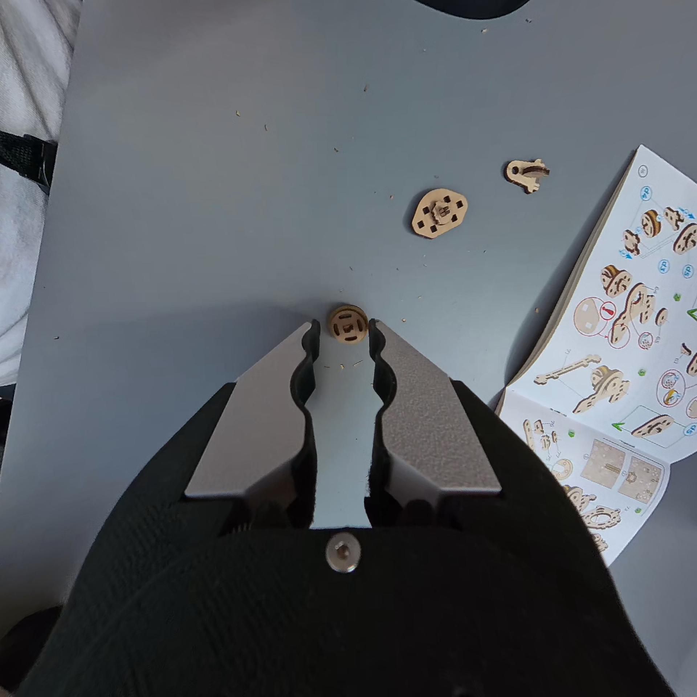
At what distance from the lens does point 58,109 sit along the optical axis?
15.4 centimetres

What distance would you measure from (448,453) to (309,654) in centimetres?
4.6

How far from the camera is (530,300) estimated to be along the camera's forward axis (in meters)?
0.173

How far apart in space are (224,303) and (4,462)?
14.8 centimetres

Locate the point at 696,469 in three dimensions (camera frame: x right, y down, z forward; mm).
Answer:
(248, 86, 208)

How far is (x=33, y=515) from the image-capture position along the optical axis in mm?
166

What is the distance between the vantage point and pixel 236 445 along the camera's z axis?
0.242 ft

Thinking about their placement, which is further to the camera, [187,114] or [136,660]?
[187,114]

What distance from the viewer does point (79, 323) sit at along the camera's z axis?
15.0 centimetres

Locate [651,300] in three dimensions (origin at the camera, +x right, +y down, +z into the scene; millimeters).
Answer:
(177, -28, 171)

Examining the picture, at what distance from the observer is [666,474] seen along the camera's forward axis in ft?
0.663

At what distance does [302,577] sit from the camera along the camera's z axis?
0.047m

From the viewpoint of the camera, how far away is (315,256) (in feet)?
0.512

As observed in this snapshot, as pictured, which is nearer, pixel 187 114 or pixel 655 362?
pixel 187 114

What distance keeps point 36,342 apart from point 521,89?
0.281 metres

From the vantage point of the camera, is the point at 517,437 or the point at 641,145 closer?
the point at 517,437

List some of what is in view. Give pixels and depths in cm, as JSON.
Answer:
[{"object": "open white instruction booklet", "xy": [618, 339], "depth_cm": 17.1}]

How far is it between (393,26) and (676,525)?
36.9cm
